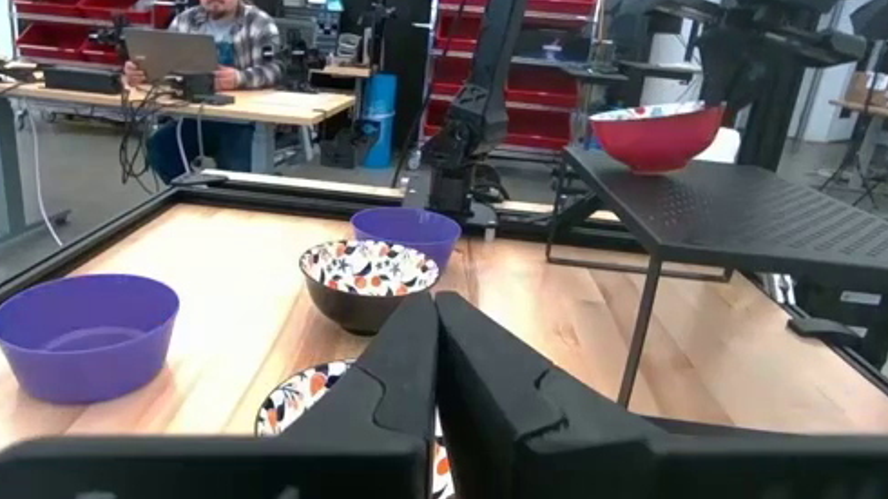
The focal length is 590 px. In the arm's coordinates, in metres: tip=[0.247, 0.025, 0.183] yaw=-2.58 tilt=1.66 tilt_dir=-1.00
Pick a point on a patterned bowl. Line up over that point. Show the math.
Patterned bowl: pixel (365, 273)
Spot straight below the gripper: below the image
Offset right in the image ≈ -0.016 m
Offset up in the image ≈ 0.414 m
Image right, in the arm's axes = (cos(yaw), sin(yaw)) = (cos(-2.58), sin(-2.58)) = (-0.846, -0.533)
Image up, in the arm's axes = (-sin(yaw), cos(yaw)) = (0.533, -0.846)
Move = offset right × image right + offset up × image up = -0.016 × (-0.846, -0.533) + 0.414 × (0.533, -0.846) = (0.234, -0.342) m
Target = tip + move = (0.247, 0.025) + (0.234, -0.342) = (0.481, -0.317) m
Length of the move = √(0.234² + (-0.342)²) = 0.414 m
Lined up before moving (within 0.02 m)? 0.414 ≥ 0.02, so no
